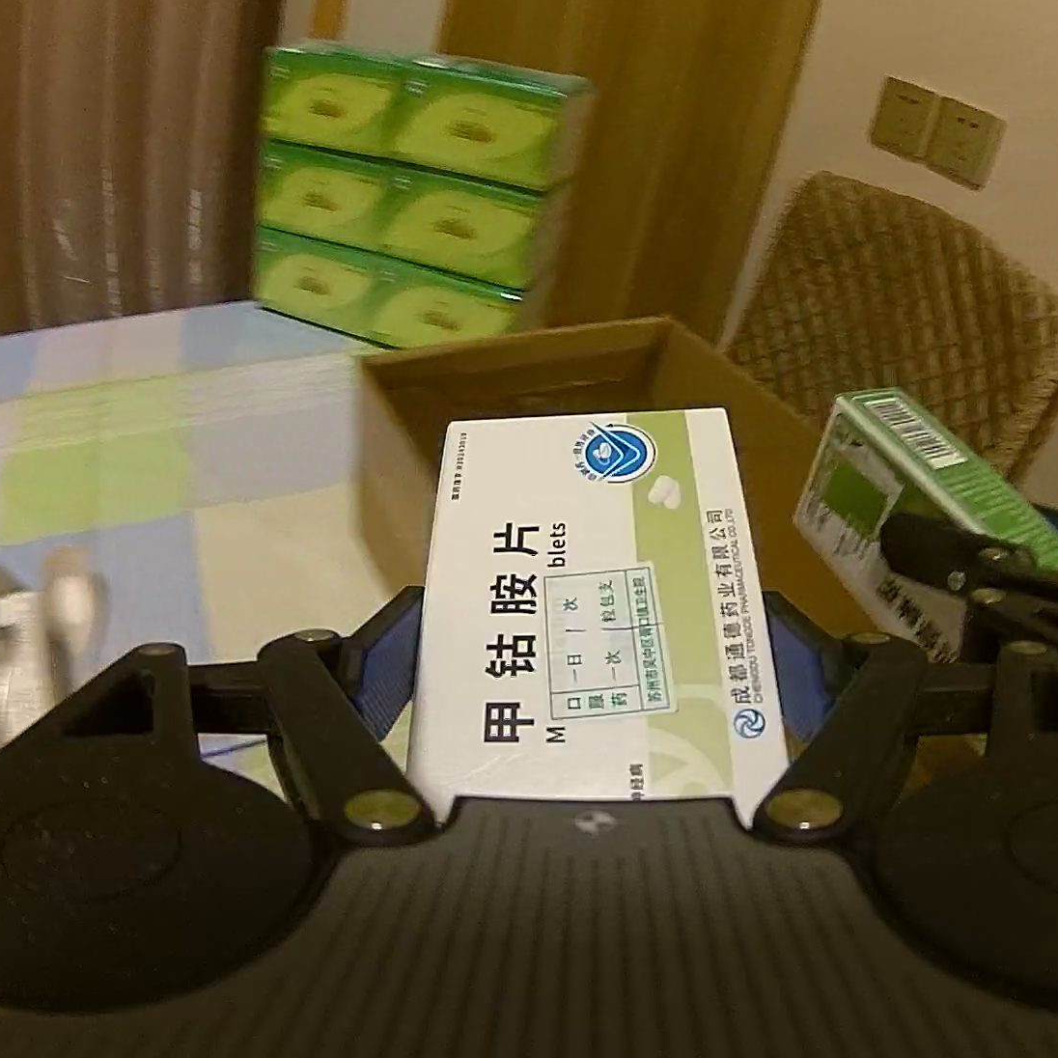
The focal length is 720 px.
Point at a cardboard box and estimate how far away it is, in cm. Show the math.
Position in the image: (595, 630)
Edge pixels: (423, 612), (765, 614)
Span in the image = √((765 - 423)² + (614 - 612)²) = 342 px
Real span ≈ 6.7 cm
Depth = focal length × real span / span in the image = 720 × 6.7 / 342 = 14.1 cm
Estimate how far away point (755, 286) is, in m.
0.924
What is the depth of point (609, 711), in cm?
12.1
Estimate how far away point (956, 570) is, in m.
0.187
